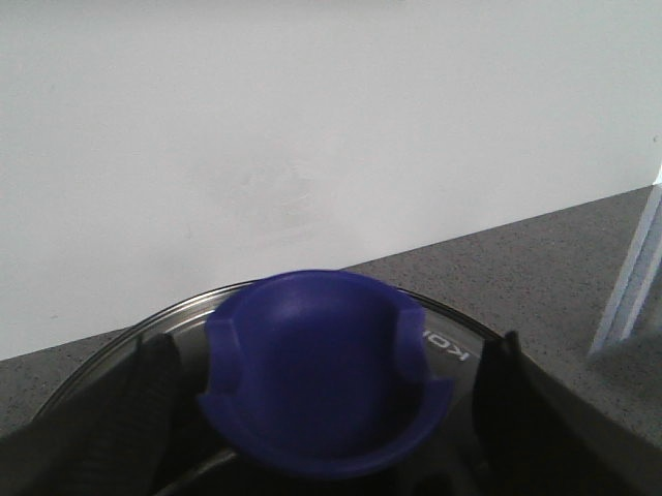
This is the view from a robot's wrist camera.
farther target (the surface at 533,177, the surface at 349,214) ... the surface at 533,177
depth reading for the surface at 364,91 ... 0.40 metres
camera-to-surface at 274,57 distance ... 0.35 metres
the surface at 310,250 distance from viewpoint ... 0.45 metres
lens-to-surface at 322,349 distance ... 0.13 metres
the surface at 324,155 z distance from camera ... 0.41 metres
